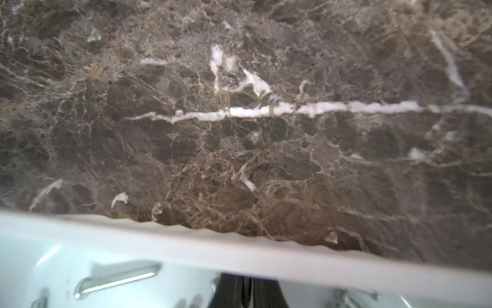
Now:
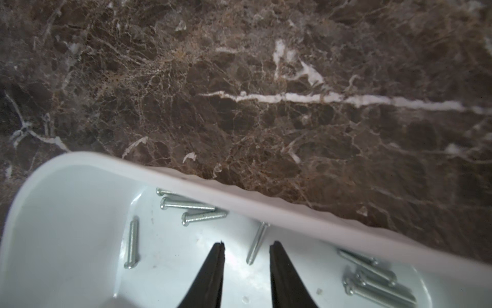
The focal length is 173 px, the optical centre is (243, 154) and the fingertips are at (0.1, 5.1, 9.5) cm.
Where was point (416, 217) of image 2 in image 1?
[390, 236]
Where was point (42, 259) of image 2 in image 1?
out of view
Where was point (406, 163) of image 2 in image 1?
[371, 176]
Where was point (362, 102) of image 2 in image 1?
[317, 111]
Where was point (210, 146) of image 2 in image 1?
[144, 182]
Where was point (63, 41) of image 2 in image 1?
out of view
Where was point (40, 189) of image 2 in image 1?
out of view
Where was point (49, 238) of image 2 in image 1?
out of view
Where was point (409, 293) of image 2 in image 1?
out of view
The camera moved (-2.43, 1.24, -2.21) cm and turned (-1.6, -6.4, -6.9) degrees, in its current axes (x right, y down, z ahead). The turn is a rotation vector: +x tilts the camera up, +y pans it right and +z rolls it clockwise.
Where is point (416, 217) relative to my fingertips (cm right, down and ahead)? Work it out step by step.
In image 1: (390, 236)
Lens distortion: small
Corrected for the turn = (390, 236) rotated by (1.6, 6.4, 6.9) degrees = (412, 258)
Parallax in y = 258 - 217 = 41 px
Pixels from centre = 258 - 154 = 104 px
Depth = (focal length * move down - pixels from centre * move ahead) / parallax = (173 * 1.24 - 104 * (-2.21)) / 41 = (214.52 - (-229.84)) / 41 = 444.36 / 41 = 10.8 cm
Right of the camera: about 10.9 cm
Down from the camera: about 3.7 cm
From the fingertips = (right, down, depth) - fingertips = (10.9, 3.7, 10.8) - (0.1, 5.1, 9.5) = (10.8, -1.4, 1.3) cm
Is that point where the fingertips would close? no
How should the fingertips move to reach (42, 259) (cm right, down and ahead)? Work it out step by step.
In image 1: out of view, so can't triangulate
Depth by eye: about 9.6 cm
Right of the camera: about -11.2 cm
Down from the camera: about 5.4 cm
From the fingertips = (right, down, depth) - fingertips = (-11.2, 5.4, 9.6) - (0.1, 5.1, 9.5) = (-11.3, 0.3, 0.1) cm
Is that point where the fingertips would close? no
